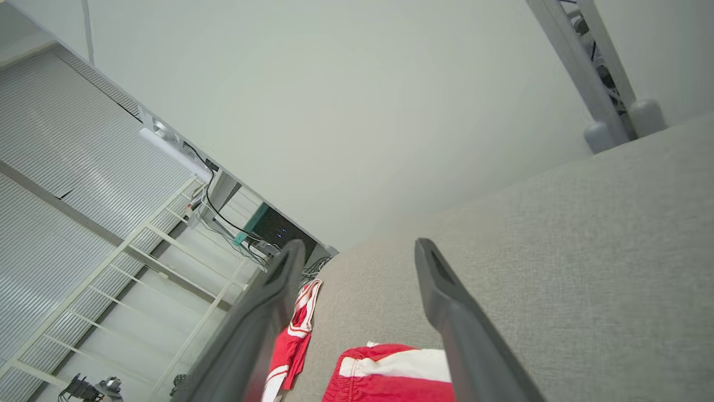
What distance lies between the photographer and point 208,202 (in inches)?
49.79

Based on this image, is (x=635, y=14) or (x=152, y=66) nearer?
(x=635, y=14)

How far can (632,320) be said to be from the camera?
17.3 centimetres

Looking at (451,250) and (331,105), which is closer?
(451,250)

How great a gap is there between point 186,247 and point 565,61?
2448 mm

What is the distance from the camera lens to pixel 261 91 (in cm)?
72.5

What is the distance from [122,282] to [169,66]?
71.98 inches

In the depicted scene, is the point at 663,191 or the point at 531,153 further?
the point at 531,153

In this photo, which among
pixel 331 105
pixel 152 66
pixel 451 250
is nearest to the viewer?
pixel 451 250

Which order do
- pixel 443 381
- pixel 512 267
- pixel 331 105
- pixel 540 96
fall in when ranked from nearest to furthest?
pixel 443 381
pixel 512 267
pixel 540 96
pixel 331 105

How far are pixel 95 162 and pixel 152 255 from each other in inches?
30.55

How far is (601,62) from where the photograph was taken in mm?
425

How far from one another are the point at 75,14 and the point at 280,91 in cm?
62.5

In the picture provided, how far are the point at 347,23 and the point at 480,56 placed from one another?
253 mm

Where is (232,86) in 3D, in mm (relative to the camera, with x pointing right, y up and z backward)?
(-337, 308, -745)

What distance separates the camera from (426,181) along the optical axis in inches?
28.63

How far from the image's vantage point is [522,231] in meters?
0.30

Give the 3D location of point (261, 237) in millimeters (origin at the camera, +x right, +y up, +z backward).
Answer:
(-526, -209, -1529)

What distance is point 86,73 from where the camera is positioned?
1953mm

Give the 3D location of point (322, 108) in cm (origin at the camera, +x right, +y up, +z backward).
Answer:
(-8.5, 22.7, -68.9)

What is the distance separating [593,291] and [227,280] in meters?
2.43

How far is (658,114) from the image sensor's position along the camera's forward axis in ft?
1.44

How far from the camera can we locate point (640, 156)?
0.867 ft
